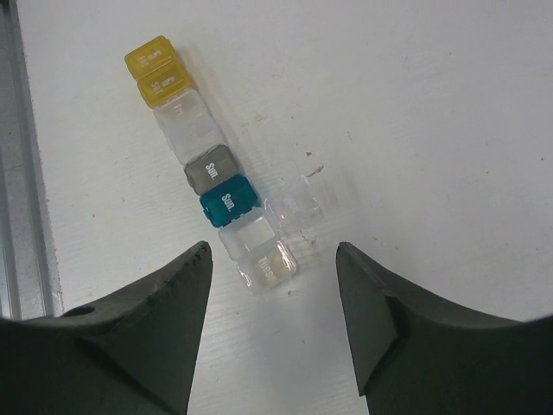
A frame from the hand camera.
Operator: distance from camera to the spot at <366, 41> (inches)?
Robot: 11.4 inches
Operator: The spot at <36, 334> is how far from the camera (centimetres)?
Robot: 4.3 centimetres
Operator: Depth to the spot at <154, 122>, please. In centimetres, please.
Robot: 29.8 centimetres
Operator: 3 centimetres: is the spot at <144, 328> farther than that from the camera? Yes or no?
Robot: Yes
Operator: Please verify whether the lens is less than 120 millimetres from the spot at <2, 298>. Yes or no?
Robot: No
